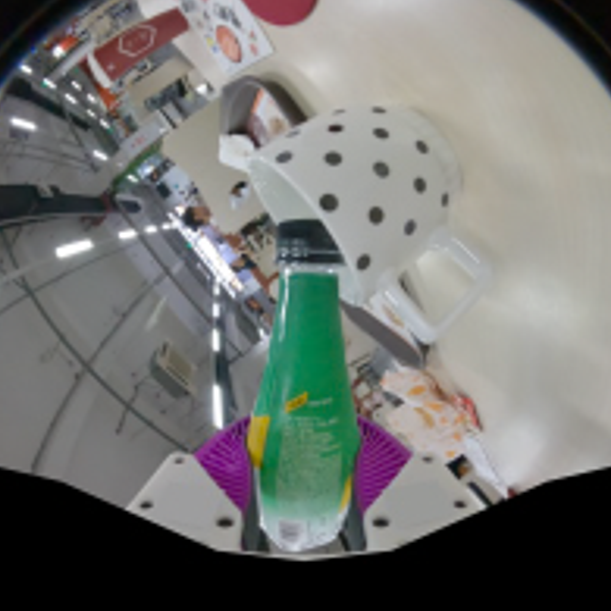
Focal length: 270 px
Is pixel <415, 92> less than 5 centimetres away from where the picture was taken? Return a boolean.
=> False
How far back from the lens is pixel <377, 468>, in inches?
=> 3.4 inches.
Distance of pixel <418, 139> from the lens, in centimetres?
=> 9.6 centimetres.
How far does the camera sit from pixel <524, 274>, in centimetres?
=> 10.6 centimetres.
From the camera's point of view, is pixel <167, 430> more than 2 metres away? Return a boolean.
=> True
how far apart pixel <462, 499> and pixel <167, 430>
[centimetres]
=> 490.4 centimetres.
